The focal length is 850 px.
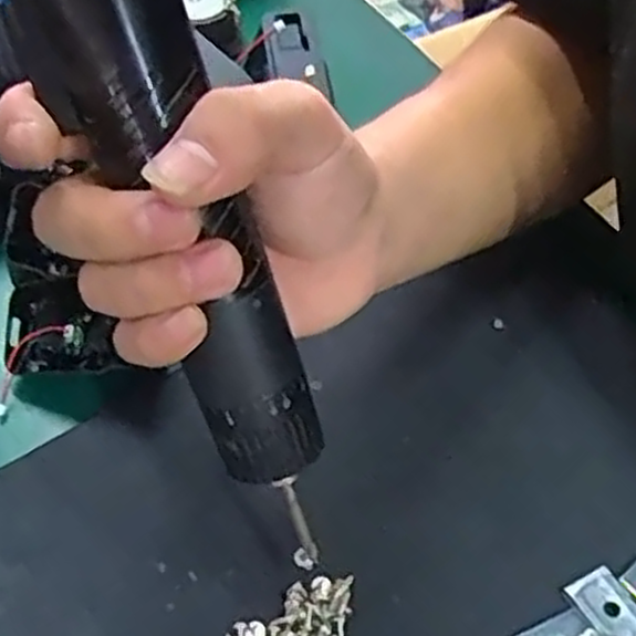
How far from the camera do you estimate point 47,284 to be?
0.369m

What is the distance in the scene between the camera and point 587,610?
317mm

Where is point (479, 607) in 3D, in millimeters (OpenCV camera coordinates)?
(59, 106, 318)

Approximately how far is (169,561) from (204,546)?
14 mm

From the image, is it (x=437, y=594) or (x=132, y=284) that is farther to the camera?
(x=437, y=594)

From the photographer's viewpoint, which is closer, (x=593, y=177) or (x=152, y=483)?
(x=152, y=483)

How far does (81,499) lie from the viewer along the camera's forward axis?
0.329 m

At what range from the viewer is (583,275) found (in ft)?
1.382

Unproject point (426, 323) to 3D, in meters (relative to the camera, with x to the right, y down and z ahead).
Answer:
(0.048, 0.003, 0.395)

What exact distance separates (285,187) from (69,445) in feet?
0.542

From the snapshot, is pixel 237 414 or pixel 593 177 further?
pixel 593 177

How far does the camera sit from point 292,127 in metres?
0.222

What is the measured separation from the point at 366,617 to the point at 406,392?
0.102 meters

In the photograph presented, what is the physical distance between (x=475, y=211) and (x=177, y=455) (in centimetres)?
15.0

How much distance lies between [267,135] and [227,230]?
32 mm

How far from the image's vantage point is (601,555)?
0.331m

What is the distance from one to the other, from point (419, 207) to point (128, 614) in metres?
0.180

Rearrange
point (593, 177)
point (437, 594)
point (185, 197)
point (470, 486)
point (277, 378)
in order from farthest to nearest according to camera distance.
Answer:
point (593, 177) > point (470, 486) > point (437, 594) > point (277, 378) > point (185, 197)

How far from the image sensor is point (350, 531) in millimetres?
330

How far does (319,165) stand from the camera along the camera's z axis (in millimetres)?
240

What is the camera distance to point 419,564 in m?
0.327

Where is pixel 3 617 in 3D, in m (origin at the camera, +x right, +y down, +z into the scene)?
(-0.115, 0.110, 0.301)

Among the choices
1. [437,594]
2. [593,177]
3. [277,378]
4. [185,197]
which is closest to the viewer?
[185,197]
